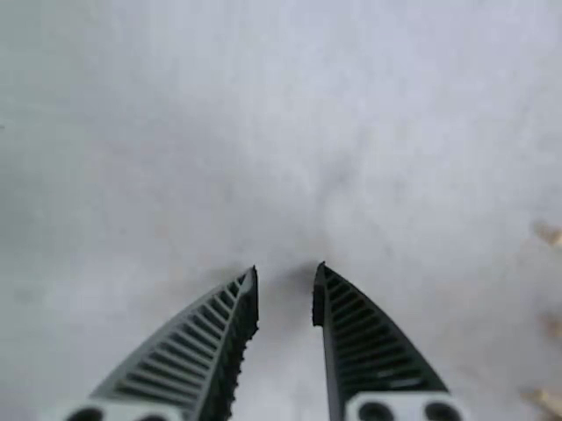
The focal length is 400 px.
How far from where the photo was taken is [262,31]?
0.359 ft

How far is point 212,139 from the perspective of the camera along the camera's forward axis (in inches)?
4.61

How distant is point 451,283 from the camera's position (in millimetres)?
128

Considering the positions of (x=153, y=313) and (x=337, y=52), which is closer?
(x=337, y=52)

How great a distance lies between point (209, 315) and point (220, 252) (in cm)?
2.9

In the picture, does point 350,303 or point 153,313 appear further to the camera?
point 153,313

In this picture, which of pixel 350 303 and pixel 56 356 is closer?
pixel 350 303

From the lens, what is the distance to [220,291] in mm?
109

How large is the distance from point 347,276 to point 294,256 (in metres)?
0.02

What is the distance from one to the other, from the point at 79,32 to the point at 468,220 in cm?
12.6

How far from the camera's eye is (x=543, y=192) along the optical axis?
12.0 centimetres

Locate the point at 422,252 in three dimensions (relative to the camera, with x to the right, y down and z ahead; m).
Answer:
(0.045, 0.012, 0.125)

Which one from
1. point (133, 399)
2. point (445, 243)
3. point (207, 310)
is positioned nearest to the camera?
point (133, 399)

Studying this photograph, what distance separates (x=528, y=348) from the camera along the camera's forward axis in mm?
133

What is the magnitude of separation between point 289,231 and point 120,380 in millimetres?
63

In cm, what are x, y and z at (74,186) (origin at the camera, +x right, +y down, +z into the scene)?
(-6.3, -0.8, 12.1)

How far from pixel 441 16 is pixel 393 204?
0.05 metres

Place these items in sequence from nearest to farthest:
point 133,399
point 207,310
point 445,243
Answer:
point 133,399, point 207,310, point 445,243

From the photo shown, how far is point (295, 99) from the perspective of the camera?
11.4 centimetres

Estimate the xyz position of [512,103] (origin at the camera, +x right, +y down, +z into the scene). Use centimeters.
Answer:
(6.6, -3.1, 11.3)

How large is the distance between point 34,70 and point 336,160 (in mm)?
90

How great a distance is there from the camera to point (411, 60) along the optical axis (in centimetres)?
11.1

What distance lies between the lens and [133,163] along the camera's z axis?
119 mm
